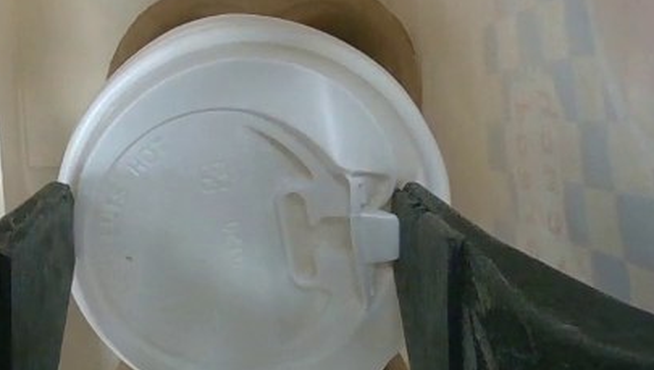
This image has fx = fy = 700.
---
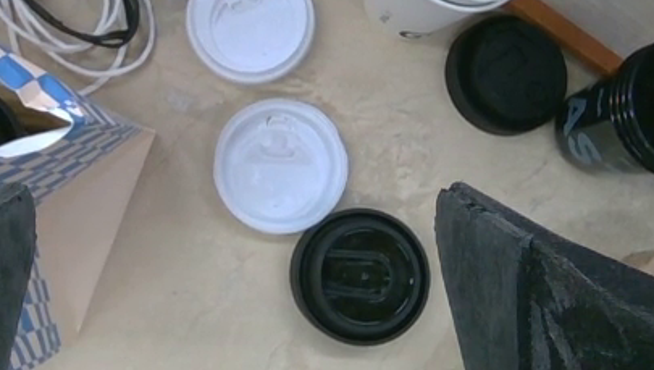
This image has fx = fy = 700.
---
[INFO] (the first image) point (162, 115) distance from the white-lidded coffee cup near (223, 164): 0.6 inches.
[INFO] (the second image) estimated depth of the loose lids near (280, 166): 19.2 inches.
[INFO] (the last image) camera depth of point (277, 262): 19.4 inches.
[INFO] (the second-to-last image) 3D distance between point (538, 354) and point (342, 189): 3.0 inches.
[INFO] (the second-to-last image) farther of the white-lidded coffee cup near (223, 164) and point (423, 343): The white-lidded coffee cup near (223, 164).
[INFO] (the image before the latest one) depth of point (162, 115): 5.6 inches.
